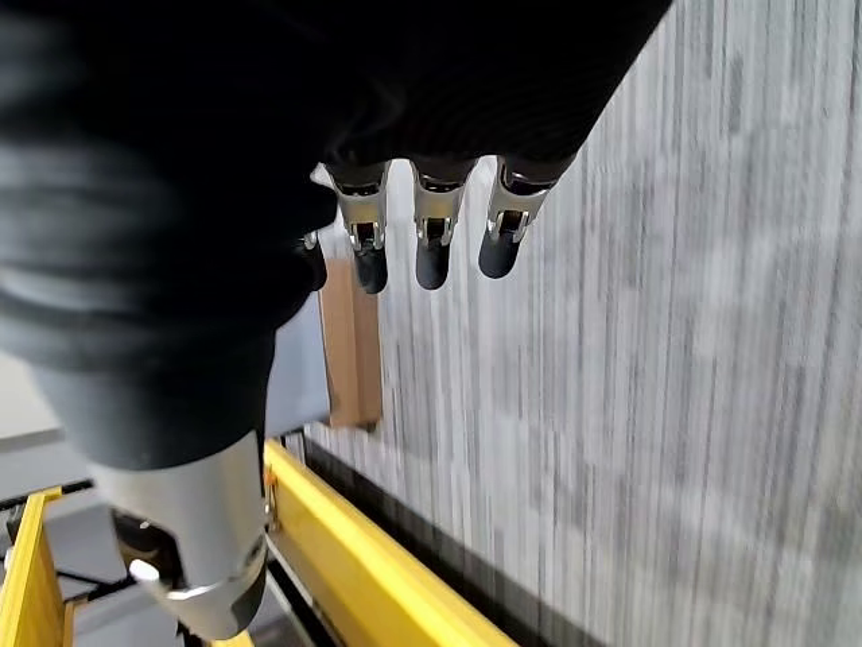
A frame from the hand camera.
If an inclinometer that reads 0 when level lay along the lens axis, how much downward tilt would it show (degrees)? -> roughly 41°
